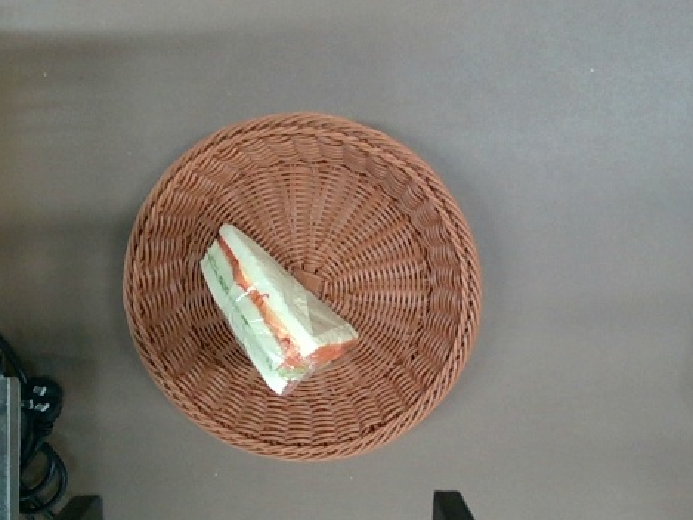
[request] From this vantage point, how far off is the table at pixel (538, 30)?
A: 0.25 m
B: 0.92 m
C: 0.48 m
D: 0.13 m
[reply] C
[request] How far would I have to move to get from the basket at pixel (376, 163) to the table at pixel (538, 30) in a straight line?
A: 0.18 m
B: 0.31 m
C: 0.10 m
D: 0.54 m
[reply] A
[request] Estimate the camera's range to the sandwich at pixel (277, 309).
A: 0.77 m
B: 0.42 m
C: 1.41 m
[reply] B
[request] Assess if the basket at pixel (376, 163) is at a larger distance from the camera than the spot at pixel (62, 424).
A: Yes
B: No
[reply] B
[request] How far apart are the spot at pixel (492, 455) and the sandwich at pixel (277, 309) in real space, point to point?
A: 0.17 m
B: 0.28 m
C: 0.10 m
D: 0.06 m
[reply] B
